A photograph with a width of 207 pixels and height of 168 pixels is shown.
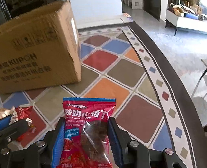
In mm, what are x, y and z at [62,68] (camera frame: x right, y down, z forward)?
(-73, -29, 215)

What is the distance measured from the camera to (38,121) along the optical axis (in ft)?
0.66

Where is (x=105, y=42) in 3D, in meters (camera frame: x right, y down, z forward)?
(0.009, -0.125, 0.356)

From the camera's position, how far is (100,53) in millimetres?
318

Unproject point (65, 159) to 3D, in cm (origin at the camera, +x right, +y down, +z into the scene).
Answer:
(-3.1, 6.7, 8.9)

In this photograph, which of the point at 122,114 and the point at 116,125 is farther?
the point at 122,114

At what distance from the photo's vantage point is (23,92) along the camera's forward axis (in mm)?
251

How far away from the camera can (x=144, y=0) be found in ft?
8.51

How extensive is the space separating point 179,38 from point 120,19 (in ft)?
6.10

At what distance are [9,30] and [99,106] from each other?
17.8 centimetres

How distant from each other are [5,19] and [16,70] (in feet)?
5.17

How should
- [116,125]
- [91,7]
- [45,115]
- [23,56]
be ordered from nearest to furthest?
[116,125], [23,56], [45,115], [91,7]

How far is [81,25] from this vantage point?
0.48 m

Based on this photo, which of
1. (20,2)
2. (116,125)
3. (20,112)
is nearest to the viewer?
(116,125)

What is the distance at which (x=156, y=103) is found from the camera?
21.0cm

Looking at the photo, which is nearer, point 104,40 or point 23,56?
point 23,56

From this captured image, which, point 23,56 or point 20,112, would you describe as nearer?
point 20,112

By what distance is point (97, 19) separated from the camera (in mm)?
510

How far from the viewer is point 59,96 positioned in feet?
0.77

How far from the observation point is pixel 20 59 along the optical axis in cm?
18.3

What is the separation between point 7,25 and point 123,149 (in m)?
0.39

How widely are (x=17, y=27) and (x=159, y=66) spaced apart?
11.57 inches

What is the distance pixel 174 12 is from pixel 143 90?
6.963 ft
